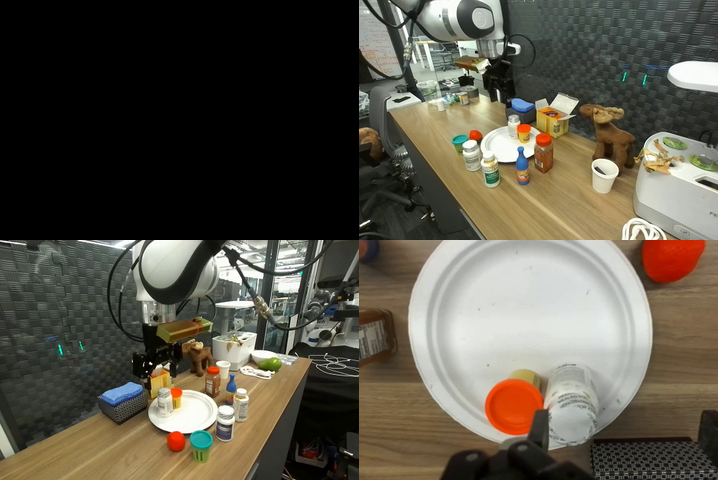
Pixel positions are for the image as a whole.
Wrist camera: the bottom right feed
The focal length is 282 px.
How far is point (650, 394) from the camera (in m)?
0.296
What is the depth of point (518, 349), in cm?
27.8
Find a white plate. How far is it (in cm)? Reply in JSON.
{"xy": [539, 309], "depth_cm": 26.4}
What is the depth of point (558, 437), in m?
0.215
